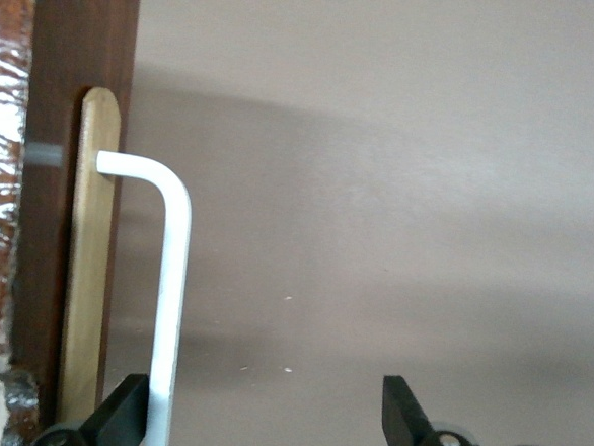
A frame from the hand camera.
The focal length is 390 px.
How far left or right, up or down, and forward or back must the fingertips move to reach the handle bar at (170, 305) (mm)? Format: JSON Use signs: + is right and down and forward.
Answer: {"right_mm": -30, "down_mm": -46, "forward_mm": -31}
